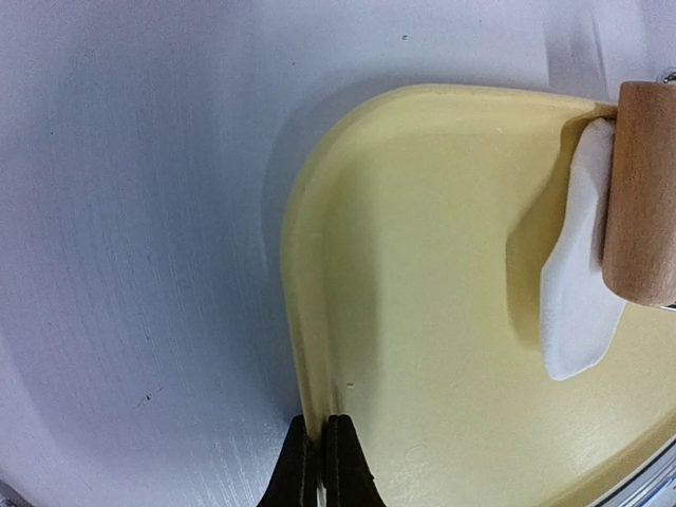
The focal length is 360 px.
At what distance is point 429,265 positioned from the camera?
96mm

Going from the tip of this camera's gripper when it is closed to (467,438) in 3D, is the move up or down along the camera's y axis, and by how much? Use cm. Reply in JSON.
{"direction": "down", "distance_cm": 2.1}

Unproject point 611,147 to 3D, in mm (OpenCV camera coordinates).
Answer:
(101, -37, 96)

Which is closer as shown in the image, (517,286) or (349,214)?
(349,214)

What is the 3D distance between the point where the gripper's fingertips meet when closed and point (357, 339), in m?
0.03

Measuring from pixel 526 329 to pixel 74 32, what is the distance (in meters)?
0.17

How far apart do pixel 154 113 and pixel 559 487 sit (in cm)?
28.1

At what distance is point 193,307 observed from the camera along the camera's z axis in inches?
3.29

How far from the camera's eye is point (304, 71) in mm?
75

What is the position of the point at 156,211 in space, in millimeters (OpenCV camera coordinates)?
(-39, -9, 76)

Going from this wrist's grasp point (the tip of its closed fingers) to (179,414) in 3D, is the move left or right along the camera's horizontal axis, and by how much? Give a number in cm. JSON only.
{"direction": "left", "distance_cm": 4.3}

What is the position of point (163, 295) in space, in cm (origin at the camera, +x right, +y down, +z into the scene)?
(-4.0, 1.0, 8.1)

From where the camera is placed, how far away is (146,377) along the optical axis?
8.6 centimetres

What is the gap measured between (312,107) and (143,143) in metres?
0.04

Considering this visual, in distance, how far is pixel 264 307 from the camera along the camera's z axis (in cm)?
8.7

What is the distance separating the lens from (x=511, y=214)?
0.334 feet

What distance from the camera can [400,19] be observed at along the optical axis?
7.5 centimetres

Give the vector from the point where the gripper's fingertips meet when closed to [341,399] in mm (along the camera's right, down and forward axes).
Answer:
(4, -10, 2)

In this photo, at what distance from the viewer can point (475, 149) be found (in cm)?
9.3

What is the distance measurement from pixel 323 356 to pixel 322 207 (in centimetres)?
3.9

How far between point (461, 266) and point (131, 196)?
89 millimetres

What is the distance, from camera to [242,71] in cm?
7.2

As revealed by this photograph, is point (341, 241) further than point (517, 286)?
No

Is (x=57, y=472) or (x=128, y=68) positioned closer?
(x=128, y=68)

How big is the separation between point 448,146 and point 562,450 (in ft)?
0.59
